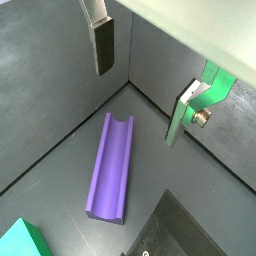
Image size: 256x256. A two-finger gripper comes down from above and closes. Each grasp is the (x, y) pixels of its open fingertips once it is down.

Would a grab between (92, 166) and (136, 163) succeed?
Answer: Yes

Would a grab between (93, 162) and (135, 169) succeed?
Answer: Yes

